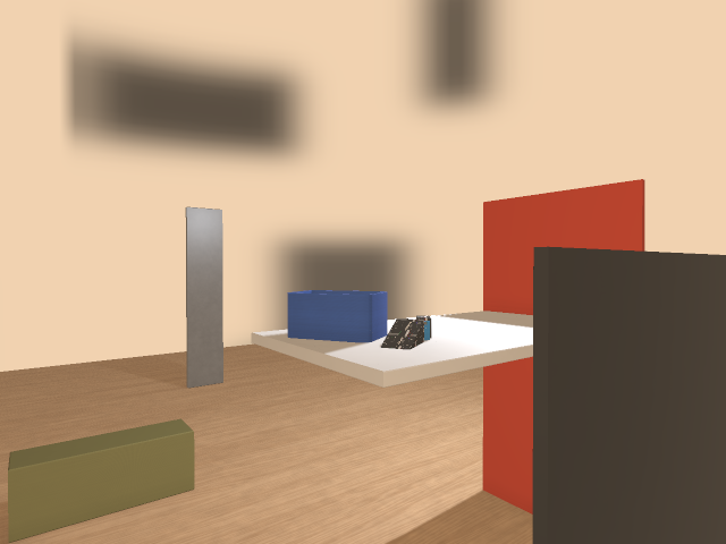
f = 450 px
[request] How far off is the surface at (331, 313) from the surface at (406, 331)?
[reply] 19.8 centimeters
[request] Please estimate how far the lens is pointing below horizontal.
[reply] 1°
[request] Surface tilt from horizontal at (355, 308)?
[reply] 90°
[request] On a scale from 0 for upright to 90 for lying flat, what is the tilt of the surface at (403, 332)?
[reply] 64°
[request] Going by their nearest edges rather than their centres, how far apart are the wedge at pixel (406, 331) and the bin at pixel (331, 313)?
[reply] 4.8 centimeters
